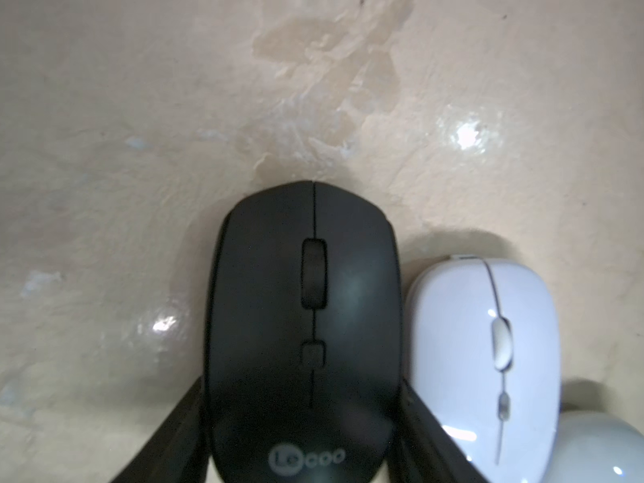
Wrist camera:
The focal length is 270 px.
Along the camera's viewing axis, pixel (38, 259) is 73 millimeters out.
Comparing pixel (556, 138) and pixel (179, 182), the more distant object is pixel (556, 138).
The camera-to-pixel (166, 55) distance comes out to 72 millimeters.
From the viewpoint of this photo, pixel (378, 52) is 85 millimeters away.
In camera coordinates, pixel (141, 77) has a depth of 71 millimeters.
